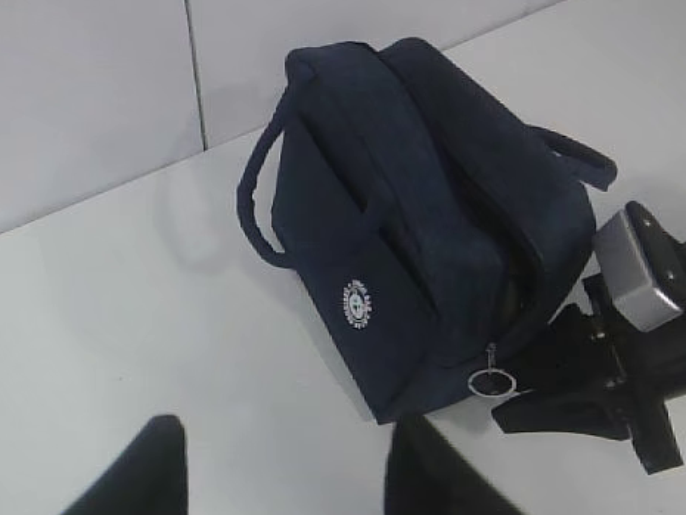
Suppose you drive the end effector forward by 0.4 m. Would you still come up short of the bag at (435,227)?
No
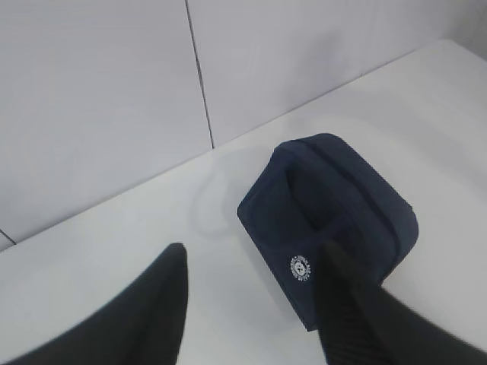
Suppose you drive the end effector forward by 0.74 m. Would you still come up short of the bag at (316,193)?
No
